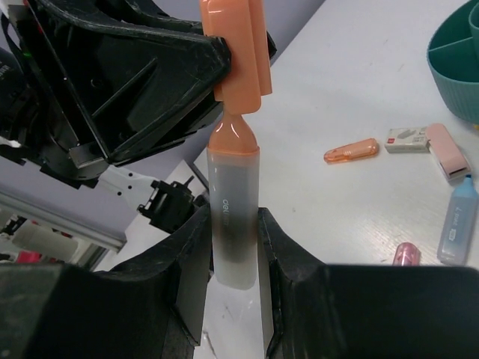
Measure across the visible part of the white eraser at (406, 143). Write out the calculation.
True span: about 3.3 cm
Opposite edges: (406, 128), (406, 152)
Span in the image = 152 - 128 = 24 px
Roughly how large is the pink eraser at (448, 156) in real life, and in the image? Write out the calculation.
True span: about 6.8 cm
Opposite edges: (431, 125), (460, 177)
Span in the image = sqrt((460 - 431)^2 + (177 - 125)^2) = 60 px
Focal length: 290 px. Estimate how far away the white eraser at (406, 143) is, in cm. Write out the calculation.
Depth = focal length * true span / span in the image = 290 * 3.3 / 24 = 39.9 cm
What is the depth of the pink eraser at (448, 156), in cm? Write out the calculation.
Depth = focal length * true span / span in the image = 290 * 6.8 / 60 = 32.9 cm
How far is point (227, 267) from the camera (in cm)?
14.7
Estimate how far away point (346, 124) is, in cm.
49.6
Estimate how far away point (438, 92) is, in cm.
41.1
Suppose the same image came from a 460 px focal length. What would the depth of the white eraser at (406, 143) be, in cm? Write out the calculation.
Depth = focal length * true span / span in the image = 460 * 3.3 / 24 = 63.2 cm
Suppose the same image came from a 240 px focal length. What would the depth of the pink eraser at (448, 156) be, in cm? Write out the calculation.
Depth = focal length * true span / span in the image = 240 * 6.8 / 60 = 27.2 cm
